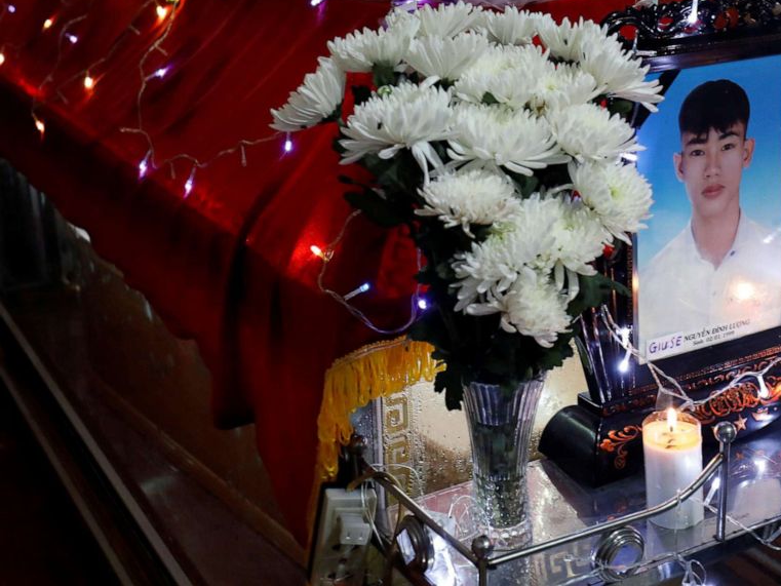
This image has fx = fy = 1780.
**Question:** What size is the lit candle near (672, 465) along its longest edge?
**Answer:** 0.13 meters

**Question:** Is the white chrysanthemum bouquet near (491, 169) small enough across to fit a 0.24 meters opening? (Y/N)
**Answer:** N

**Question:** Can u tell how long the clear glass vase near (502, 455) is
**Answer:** 0.16 meters

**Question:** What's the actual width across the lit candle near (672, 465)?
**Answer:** 0.06 meters

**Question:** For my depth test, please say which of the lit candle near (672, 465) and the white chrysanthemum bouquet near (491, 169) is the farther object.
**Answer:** the lit candle

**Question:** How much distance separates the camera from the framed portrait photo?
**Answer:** 1.99 meters

